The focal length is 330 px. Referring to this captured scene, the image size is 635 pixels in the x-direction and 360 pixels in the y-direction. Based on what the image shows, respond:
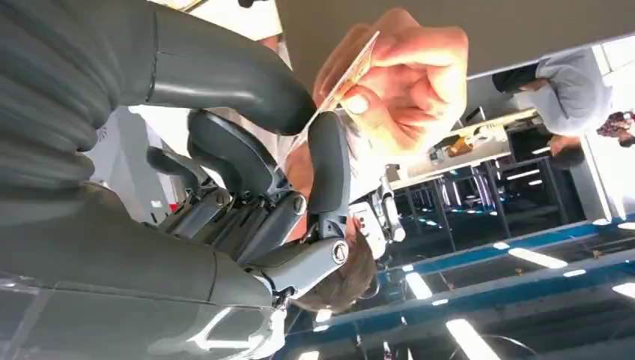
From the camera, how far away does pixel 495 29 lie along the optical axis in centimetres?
30.8

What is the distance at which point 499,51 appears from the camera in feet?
0.982

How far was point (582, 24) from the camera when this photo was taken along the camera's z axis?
30.1cm

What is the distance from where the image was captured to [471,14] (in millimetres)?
318

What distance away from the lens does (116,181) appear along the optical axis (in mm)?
1314

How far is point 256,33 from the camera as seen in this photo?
55.8 cm

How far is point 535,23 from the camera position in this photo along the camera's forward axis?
0.306 meters

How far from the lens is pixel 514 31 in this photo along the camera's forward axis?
306 mm

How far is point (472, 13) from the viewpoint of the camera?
318 millimetres
